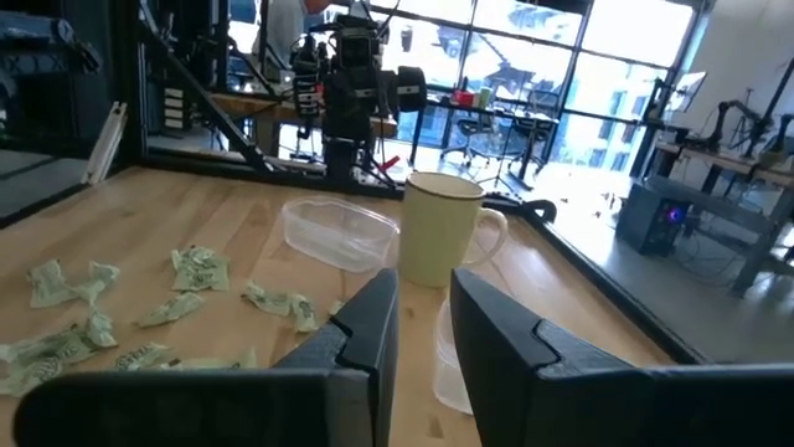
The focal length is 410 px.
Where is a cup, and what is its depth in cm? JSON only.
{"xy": [444, 211], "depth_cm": 43.9}
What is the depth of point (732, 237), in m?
2.973
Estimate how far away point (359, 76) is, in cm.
55.9
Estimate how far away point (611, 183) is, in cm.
441.6
